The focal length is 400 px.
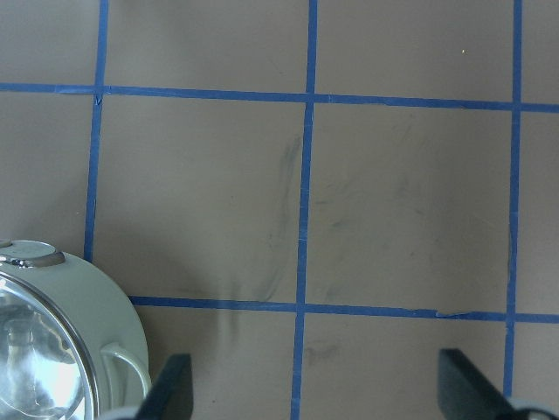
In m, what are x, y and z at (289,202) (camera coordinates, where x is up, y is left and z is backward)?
(0.005, -0.005, -0.457)

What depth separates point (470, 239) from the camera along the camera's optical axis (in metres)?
0.45

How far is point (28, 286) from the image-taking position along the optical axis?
32.6cm

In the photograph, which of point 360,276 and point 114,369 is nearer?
point 114,369

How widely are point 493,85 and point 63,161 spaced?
0.50 m

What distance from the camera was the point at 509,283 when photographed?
452mm

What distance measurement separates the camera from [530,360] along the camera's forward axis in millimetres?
450

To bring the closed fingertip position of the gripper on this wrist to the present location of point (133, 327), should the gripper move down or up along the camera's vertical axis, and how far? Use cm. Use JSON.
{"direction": "down", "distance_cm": 6.1}

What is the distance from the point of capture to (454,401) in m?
0.13

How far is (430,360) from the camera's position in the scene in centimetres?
45.2

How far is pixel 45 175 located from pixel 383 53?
409mm

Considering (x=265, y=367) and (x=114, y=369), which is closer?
(x=114, y=369)

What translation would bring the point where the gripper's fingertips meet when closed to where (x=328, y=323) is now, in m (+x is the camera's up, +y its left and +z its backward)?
(-0.070, -0.039, -0.294)

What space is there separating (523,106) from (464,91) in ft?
0.23

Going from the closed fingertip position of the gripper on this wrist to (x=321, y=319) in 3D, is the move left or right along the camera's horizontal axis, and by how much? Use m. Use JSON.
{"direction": "right", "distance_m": 0.031}

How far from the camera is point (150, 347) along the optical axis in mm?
455

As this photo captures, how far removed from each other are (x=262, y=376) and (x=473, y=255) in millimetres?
274

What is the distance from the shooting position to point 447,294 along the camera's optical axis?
17.83 inches

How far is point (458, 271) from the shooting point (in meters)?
0.45

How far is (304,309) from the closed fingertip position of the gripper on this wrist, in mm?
300

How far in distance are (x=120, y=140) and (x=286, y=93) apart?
0.20 metres

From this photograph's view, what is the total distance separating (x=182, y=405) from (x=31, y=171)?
1.410 ft

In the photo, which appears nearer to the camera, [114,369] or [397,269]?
[114,369]

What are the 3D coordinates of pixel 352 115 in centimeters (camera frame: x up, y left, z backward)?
(10.4, -7.7, -45.8)

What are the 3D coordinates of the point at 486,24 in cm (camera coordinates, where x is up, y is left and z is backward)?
(20.9, -23.0, -45.7)
